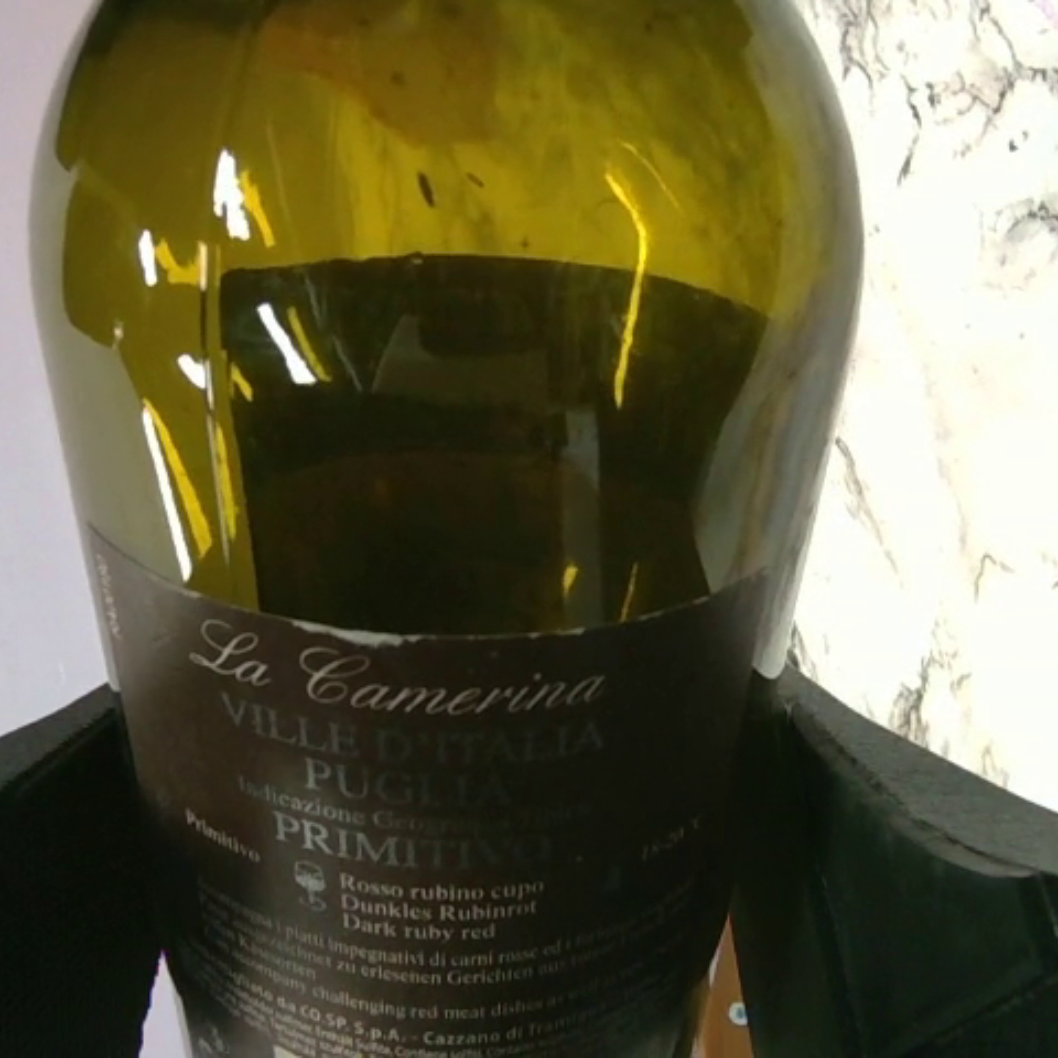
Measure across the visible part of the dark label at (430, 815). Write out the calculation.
Actual size ≈ 5.7 cm
Endpoints: (144, 796), (725, 835)
Size in pixels = √((725 - 144)² + (835 - 796)²) = 582 px
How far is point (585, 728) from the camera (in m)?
0.077
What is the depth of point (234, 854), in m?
0.082
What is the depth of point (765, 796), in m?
0.112
